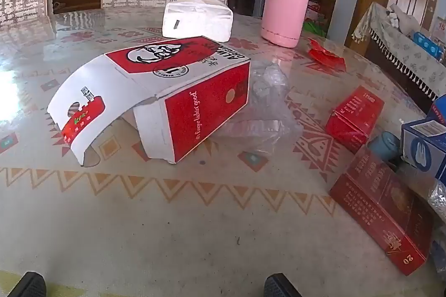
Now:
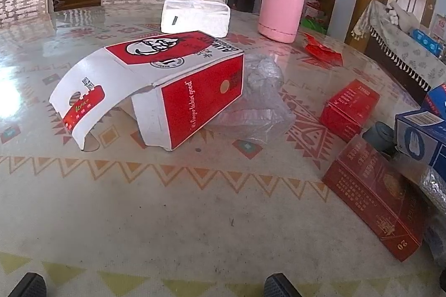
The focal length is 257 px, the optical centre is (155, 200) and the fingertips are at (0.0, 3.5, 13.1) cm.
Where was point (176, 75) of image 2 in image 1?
[180, 86]
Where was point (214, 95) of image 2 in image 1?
[219, 105]
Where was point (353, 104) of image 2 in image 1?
[359, 113]
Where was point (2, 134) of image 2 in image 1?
out of view
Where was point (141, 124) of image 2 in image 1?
[143, 136]
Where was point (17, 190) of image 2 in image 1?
[14, 203]
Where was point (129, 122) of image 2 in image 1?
[130, 132]
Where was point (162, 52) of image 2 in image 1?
[165, 59]
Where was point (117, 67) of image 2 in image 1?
[118, 76]
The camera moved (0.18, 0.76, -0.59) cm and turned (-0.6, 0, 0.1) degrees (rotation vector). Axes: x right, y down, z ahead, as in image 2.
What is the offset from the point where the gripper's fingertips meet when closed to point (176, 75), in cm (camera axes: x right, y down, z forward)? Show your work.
In image 1: (180, 86)
Lens distortion: too large to triangulate
Depth by eye ~ 12.6 cm
Right of the camera ~ 1.1 cm
Down from the camera ~ -6.7 cm
From the fingertips = (right, down, depth) - fingertips = (1.1, -6.7, 12.6) - (0.0, 3.5, 13.1) = (1.1, -10.2, -0.5) cm
Between the fingers? no
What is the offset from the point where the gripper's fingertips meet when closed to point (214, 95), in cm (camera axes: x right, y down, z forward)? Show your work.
In image 1: (219, 105)
Lens distortion: too large to triangulate
Depth by eye ~ 15.3 cm
Right of the camera ~ 3.7 cm
Down from the camera ~ -6.8 cm
From the fingertips = (right, down, depth) - fingertips = (3.7, -6.8, 15.3) - (0.0, 3.5, 13.1) = (3.7, -10.3, 2.2) cm
Between the fingers? no
